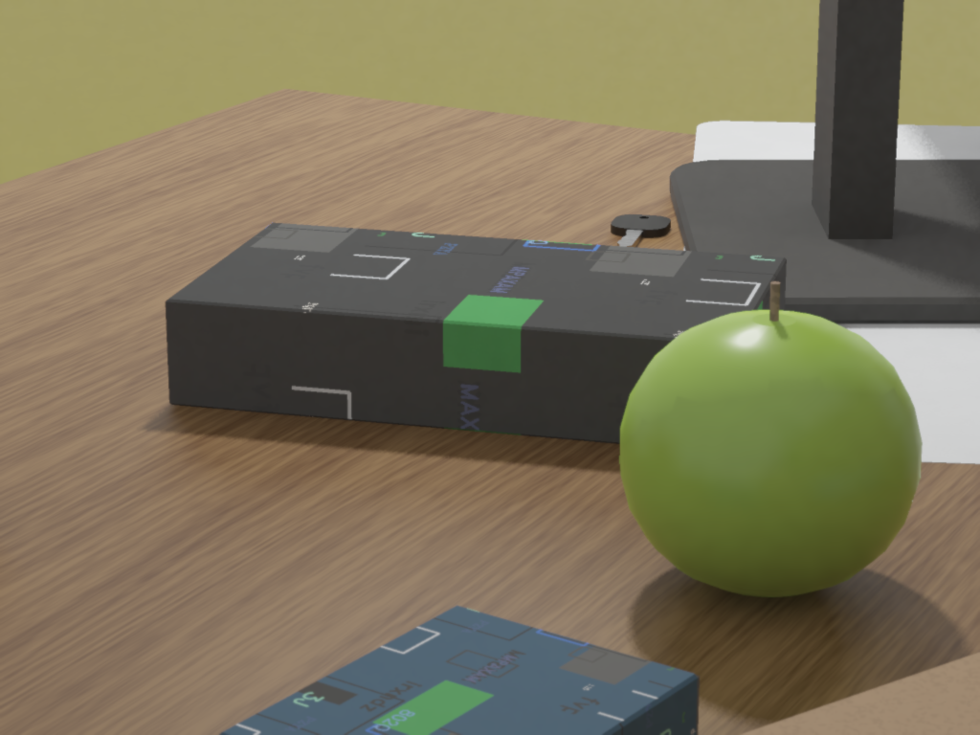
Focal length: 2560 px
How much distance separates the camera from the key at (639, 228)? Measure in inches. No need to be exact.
41 in
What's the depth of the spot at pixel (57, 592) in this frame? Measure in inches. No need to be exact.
27 in
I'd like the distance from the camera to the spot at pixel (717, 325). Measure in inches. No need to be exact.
27 in
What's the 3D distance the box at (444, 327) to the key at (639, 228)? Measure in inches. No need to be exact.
10 in
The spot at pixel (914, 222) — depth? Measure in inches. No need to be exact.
40 in
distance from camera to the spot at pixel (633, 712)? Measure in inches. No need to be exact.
22 in
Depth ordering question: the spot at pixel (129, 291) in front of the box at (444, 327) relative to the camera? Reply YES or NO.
NO
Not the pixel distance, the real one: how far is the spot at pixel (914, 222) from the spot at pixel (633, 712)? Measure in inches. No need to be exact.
20 in
